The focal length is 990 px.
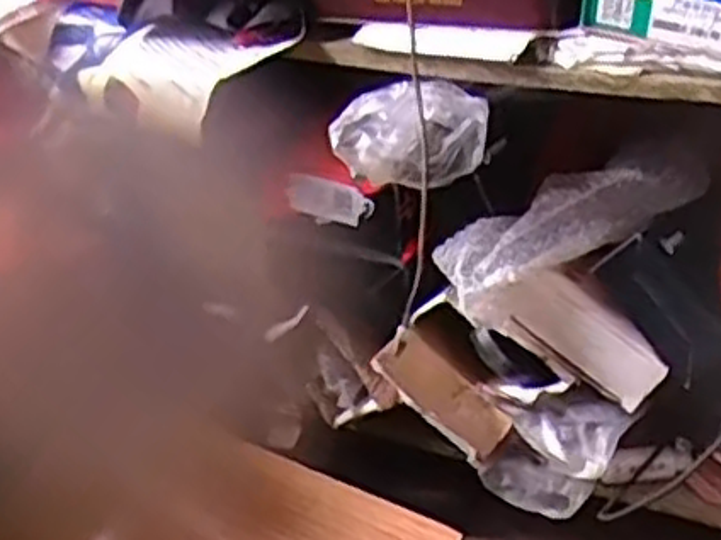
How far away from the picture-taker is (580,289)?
0.770 metres

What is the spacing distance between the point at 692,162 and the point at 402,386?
307 millimetres

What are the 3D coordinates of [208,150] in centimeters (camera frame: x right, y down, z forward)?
(-13.1, -10.3, 85.6)

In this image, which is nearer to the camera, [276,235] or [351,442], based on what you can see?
[276,235]

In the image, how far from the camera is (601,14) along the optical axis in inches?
28.00

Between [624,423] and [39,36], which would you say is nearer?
[624,423]

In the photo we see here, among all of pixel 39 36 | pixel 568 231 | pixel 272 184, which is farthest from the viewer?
pixel 39 36

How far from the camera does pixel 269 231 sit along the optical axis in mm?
876

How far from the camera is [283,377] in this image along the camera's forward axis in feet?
3.152

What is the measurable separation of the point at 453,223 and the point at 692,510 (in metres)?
0.321

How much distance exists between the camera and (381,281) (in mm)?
828

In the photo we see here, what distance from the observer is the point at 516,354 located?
2.591 ft

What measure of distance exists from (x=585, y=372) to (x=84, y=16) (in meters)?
0.542

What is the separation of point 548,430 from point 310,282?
0.246 metres

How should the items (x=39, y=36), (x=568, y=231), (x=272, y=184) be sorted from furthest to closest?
1. (x=39, y=36)
2. (x=272, y=184)
3. (x=568, y=231)

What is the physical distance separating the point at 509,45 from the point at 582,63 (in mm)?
58

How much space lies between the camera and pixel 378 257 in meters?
0.817

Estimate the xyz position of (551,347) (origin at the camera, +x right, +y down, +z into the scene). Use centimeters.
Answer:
(15.2, 6.2, 78.0)

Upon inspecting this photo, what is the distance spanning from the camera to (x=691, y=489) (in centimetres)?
82.8

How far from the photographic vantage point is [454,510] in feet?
3.221

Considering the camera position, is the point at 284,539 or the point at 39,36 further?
the point at 39,36

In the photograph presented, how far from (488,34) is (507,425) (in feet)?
1.043

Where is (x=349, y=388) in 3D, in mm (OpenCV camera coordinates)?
(-10, 110, 921)
